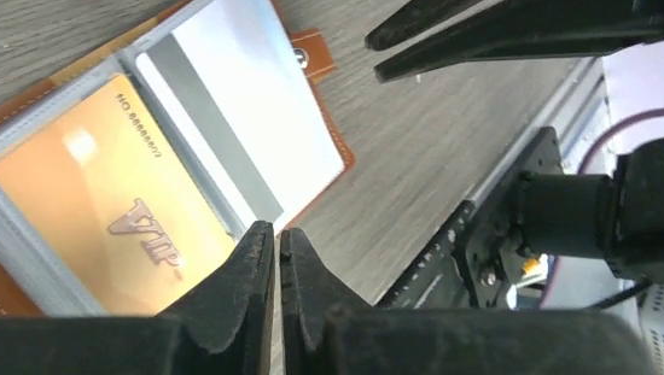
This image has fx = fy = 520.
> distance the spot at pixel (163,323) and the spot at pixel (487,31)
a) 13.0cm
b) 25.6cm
a) 13.0cm
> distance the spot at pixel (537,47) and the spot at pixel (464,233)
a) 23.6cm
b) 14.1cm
a) 23.6cm
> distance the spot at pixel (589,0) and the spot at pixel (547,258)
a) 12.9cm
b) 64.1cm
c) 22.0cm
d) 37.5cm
d) 37.5cm
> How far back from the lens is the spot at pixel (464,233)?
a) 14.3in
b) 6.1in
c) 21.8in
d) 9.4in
a) 14.3in
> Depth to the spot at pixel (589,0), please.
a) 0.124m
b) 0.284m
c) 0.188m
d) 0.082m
a) 0.124m
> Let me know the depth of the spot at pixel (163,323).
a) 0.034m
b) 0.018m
a) 0.034m
